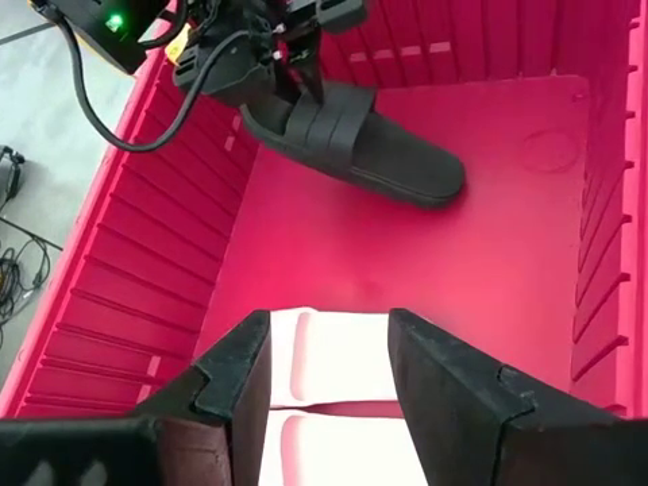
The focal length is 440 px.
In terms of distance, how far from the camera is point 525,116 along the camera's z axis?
484 millimetres

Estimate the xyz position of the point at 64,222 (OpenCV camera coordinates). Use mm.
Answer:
(-1356, -109, 2166)

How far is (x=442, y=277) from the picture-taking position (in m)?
0.449

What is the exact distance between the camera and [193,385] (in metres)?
0.065

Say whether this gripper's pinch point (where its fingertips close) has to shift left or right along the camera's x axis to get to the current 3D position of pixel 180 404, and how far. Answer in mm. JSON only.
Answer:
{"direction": "left", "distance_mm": 21}

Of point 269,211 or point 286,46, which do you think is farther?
point 269,211

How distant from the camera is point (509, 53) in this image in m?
0.476

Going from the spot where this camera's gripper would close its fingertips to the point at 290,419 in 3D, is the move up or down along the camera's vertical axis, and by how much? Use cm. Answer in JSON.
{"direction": "down", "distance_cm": 14.6}

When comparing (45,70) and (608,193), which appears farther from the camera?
(45,70)

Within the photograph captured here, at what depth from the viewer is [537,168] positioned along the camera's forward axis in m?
0.458

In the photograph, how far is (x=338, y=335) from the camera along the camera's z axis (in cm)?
43.4

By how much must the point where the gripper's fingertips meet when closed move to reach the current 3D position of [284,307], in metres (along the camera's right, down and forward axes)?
(-0.048, 0.054, 0.391)

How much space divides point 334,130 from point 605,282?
0.238 metres

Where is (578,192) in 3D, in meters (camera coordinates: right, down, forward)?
(0.242, -0.048, 0.436)

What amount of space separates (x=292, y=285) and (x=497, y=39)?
0.340 m

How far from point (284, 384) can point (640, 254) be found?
307 millimetres

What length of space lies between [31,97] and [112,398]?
10.424ft

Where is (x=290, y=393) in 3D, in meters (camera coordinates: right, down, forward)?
(-0.033, 0.145, 0.417)

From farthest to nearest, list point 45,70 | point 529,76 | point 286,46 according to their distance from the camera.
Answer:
point 45,70 > point 529,76 > point 286,46

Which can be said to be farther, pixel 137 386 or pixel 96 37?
pixel 137 386

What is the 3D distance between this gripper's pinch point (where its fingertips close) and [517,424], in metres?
0.057

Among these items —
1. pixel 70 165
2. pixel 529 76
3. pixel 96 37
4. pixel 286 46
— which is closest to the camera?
pixel 96 37

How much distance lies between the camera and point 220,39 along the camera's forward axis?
0.301 metres

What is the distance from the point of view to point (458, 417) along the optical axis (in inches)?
2.83

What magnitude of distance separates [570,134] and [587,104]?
0.123 feet

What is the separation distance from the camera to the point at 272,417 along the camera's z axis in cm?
40.6

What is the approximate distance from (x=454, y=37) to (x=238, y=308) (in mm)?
384
